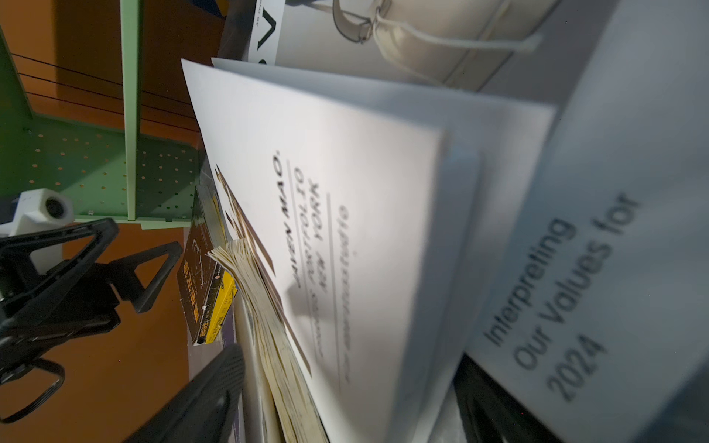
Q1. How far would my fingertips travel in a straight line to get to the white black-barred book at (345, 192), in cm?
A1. About 7.5 centimeters.

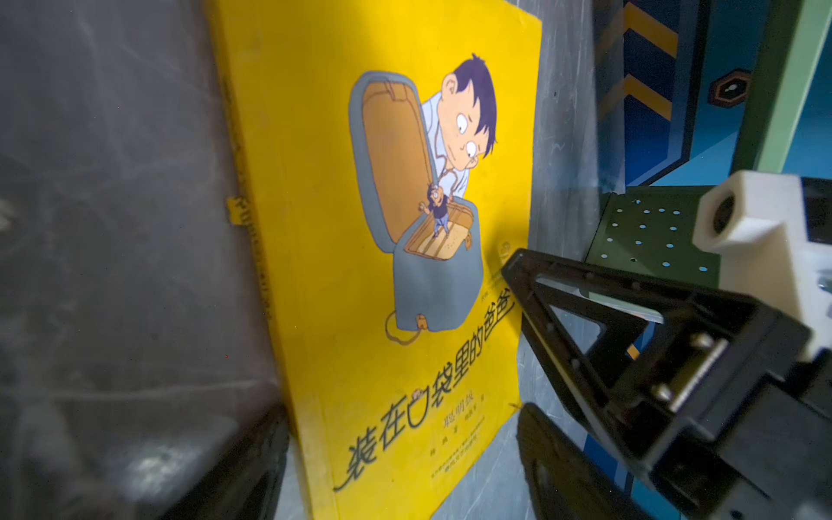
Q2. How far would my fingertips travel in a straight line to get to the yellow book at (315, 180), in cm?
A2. About 7.7 centimeters.

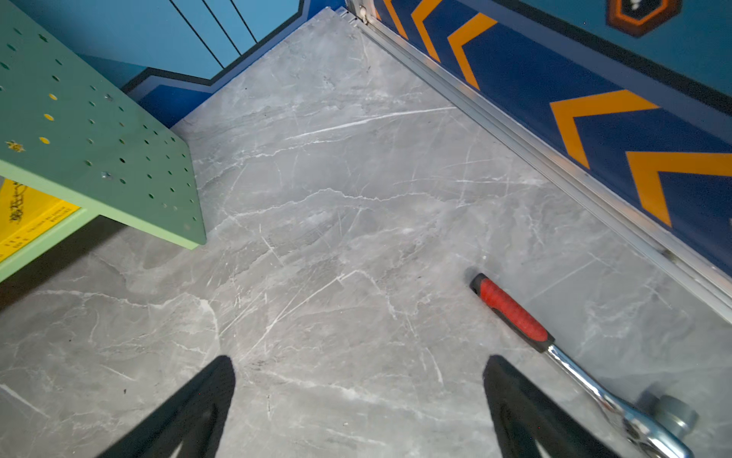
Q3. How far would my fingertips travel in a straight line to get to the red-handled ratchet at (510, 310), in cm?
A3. About 16.5 centimeters.

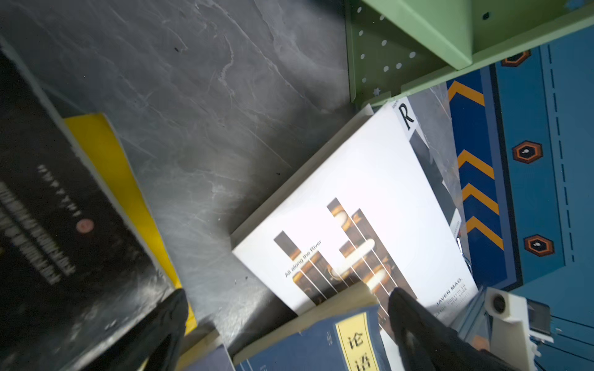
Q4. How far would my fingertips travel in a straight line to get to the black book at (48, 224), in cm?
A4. About 11.7 centimeters.

